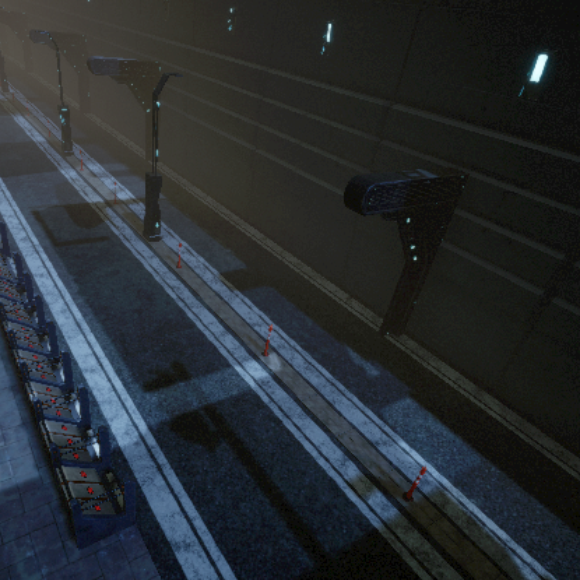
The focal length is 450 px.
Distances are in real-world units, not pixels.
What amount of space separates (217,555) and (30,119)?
31.5m

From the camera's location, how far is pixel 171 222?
1860 centimetres

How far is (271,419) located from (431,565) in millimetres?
4121

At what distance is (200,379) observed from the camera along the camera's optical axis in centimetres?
1080

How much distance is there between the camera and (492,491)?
9.71m

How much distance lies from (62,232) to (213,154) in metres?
8.31

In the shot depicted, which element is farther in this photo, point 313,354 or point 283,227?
point 283,227

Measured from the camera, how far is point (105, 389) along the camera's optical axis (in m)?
9.85

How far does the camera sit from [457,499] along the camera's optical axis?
9.32m

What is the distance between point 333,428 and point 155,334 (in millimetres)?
5378

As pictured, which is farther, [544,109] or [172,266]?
[172,266]

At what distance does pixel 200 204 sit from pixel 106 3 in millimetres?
16538

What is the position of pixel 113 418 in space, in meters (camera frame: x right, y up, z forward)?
(-3.87, -2.82, 9.16)

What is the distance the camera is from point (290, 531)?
7837 millimetres

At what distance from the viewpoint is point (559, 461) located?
10909 millimetres

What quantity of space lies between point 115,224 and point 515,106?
13.7 m

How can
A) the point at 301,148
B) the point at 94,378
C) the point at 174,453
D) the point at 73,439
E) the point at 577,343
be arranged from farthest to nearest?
the point at 301,148, the point at 577,343, the point at 94,378, the point at 174,453, the point at 73,439

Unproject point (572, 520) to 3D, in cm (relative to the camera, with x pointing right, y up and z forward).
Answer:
(563, -471, 950)

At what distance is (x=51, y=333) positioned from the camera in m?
9.73

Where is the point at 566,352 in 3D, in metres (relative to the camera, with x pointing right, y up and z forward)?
(6.28, -1.53, 11.19)

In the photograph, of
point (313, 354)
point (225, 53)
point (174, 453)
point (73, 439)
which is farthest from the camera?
point (225, 53)

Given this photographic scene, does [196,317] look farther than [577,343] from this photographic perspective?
Yes

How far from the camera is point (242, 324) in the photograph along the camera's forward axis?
13.2m
